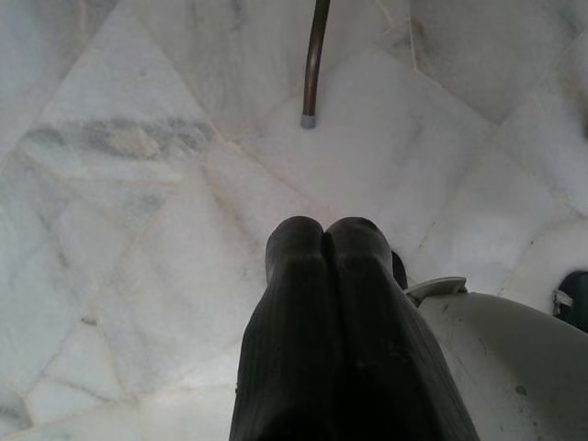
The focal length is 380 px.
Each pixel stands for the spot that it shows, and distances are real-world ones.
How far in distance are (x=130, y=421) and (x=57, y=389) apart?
0.147 metres

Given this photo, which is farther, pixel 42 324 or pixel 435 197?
pixel 42 324

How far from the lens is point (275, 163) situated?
62.5 cm

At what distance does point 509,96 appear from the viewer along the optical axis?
0.589 metres

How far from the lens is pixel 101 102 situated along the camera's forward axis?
67.2 cm

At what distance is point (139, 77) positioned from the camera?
66.2 centimetres

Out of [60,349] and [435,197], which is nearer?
[435,197]

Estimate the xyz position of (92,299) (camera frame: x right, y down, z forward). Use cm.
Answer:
(-36.1, 14.3, 66.5)

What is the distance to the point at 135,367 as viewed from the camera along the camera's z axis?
65.1cm

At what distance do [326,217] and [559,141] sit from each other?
38.1 cm

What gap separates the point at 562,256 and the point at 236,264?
20.29 inches

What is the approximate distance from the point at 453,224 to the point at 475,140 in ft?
0.456

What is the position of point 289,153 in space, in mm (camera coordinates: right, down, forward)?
(-9, -109, 622)

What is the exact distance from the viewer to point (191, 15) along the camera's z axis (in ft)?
2.141

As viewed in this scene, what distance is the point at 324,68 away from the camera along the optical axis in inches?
24.40

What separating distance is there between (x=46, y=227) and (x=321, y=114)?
1.755ft

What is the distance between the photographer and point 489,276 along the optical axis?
58.6cm

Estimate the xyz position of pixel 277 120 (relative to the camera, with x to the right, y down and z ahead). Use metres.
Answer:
(-0.030, -0.165, 0.626)

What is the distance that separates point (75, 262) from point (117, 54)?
14.98 inches

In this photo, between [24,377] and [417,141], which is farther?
[24,377]

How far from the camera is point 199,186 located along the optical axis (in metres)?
0.642
